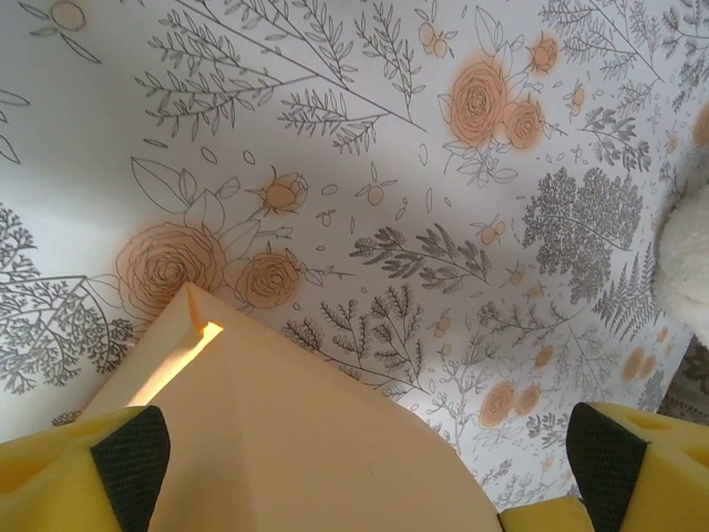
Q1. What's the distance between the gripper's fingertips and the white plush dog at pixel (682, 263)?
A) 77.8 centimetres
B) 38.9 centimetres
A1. B)

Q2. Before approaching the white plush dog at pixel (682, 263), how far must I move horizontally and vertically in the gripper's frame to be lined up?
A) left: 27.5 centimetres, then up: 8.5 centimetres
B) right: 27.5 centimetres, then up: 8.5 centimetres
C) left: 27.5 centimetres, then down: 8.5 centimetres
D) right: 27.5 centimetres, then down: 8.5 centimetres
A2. D)

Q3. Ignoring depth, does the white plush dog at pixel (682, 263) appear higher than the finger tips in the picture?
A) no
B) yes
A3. B)

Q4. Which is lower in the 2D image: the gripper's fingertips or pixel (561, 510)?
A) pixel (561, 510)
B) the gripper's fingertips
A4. A)

